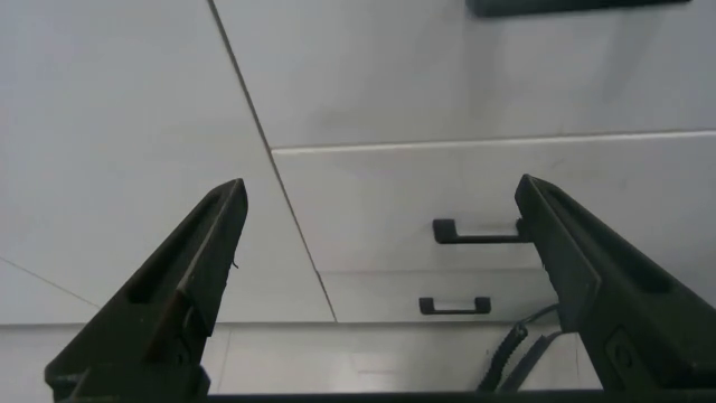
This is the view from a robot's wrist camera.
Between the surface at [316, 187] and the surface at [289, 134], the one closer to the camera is the surface at [289, 134].
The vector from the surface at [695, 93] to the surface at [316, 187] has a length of 283 mm.
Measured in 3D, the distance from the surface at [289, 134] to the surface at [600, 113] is 225 mm.
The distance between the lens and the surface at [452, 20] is 201 mm.
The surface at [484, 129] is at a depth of 264 mm.
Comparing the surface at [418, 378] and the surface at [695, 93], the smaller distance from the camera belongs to the surface at [695, 93].
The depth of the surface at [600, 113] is 252 mm.
